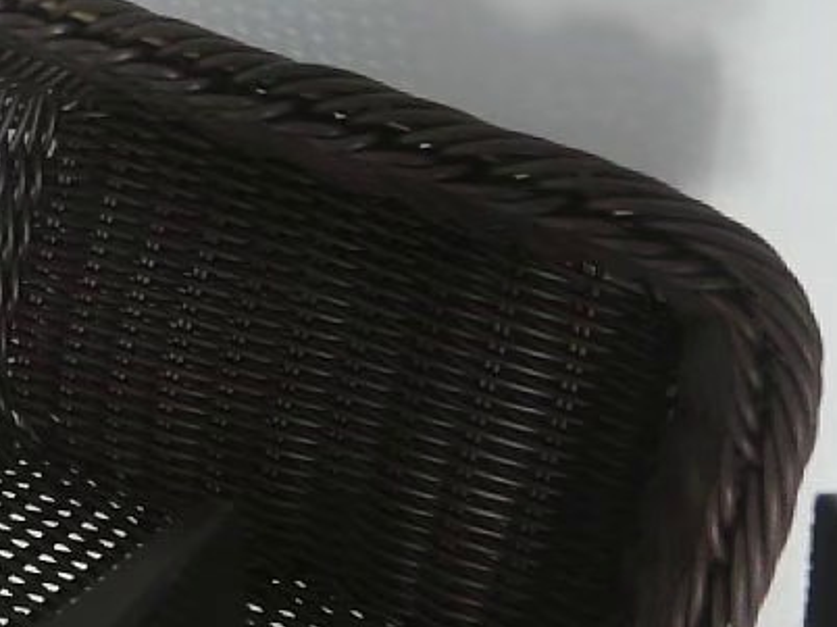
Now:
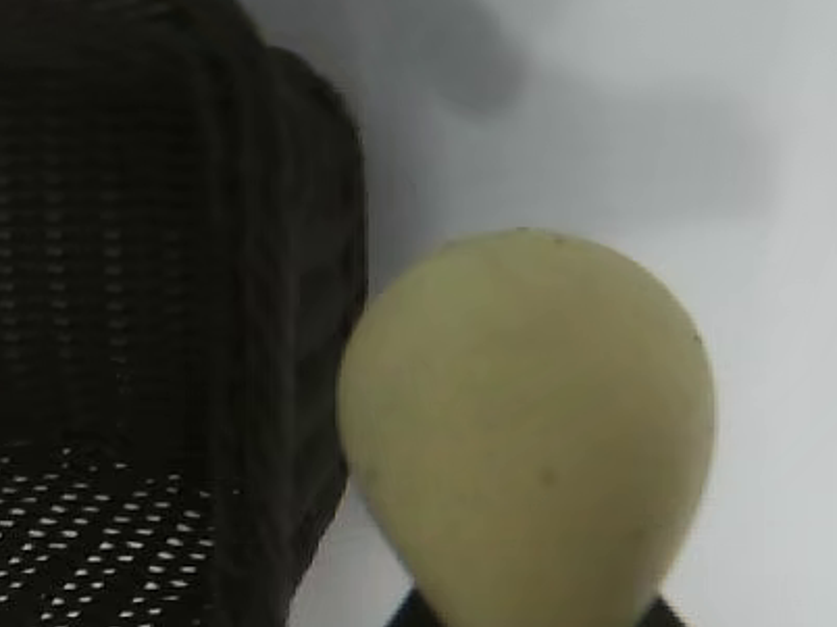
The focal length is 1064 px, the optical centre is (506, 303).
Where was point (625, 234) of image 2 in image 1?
hidden
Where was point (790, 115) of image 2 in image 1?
out of view
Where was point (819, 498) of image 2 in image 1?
out of view
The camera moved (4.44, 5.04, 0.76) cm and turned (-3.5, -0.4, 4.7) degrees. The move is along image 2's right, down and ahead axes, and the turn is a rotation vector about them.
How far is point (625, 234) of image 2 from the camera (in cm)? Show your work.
Match in image 1: hidden, so can't triangulate
Depth by eye: about 29.1 cm
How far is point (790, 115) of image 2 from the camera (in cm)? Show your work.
Match in image 1: out of view, so can't triangulate
Depth by eye: about 27.7 cm
